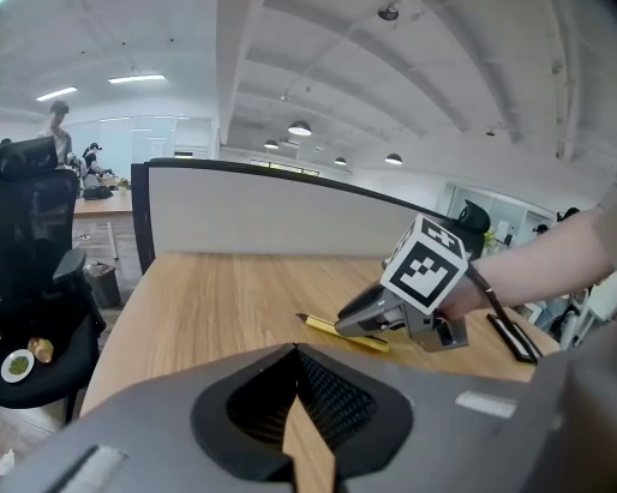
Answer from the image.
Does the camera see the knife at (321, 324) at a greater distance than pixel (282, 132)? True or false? false
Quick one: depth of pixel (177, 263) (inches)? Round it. roughly 16 inches
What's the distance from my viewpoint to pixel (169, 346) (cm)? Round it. roughly 20 centimetres
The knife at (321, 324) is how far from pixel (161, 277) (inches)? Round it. roughly 14 inches
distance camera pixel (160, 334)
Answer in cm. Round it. roughly 21 centimetres
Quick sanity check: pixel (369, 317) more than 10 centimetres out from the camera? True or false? true
